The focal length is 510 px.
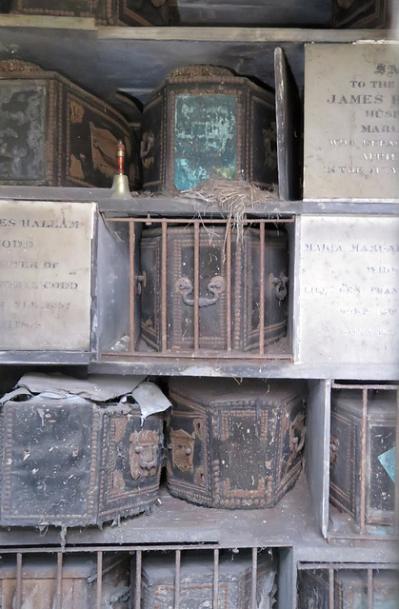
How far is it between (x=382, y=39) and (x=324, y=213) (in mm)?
730

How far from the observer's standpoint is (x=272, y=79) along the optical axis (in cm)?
250

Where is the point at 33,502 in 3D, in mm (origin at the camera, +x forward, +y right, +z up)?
(1886, -611, -733)

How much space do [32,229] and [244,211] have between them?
849 mm

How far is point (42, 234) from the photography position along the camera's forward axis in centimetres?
204

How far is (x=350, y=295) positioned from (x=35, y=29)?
1671 mm

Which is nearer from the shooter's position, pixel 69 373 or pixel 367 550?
pixel 367 550

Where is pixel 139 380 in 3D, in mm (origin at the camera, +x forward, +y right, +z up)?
(2348, -276, -348)

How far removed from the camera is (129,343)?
2.39 metres

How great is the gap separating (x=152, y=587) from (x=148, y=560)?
0.46ft

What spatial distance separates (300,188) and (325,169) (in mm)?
583

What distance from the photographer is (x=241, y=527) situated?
2.17 metres

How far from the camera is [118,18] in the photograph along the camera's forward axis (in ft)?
7.25

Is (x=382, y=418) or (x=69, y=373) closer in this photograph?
(x=382, y=418)

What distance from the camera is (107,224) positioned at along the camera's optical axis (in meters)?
2.18

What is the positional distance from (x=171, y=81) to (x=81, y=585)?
2.21m

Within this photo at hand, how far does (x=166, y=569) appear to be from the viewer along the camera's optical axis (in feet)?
7.01

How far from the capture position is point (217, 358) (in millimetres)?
2107

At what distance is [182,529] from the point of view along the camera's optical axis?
212 cm

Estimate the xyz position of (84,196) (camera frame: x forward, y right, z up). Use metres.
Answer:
(2.04, -0.46, 0.43)
